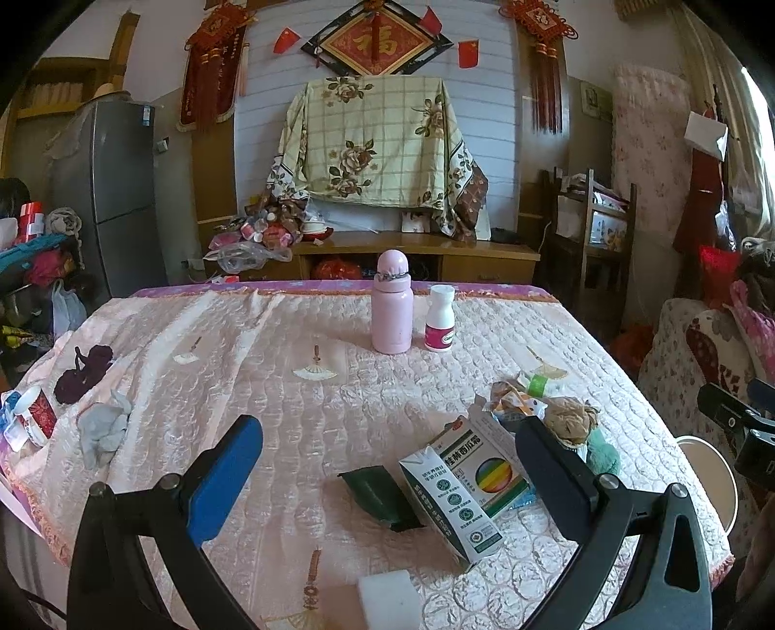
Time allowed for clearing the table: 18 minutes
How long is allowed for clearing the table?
18 minutes

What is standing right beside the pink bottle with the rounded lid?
A smaller white bottle with a pinkish-red label is standing next to it.

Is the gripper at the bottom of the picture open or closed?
The gripper is open.

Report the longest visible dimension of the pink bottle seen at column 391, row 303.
Approximately 16.8 cm.

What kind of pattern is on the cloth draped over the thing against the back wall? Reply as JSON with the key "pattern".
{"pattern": "floral"}

